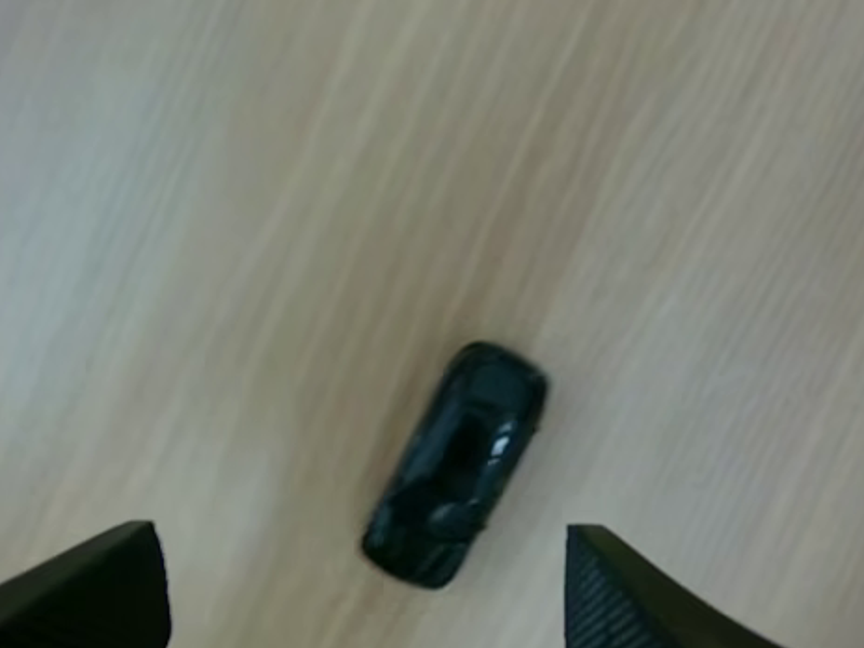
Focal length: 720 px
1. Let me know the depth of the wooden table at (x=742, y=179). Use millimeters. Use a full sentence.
The picture puts the wooden table at a depth of 199 mm.
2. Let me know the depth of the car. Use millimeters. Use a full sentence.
The picture puts the car at a depth of 183 mm.
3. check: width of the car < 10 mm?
no
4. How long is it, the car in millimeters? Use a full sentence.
The true length of the car, not its pixel size, is 67 mm.
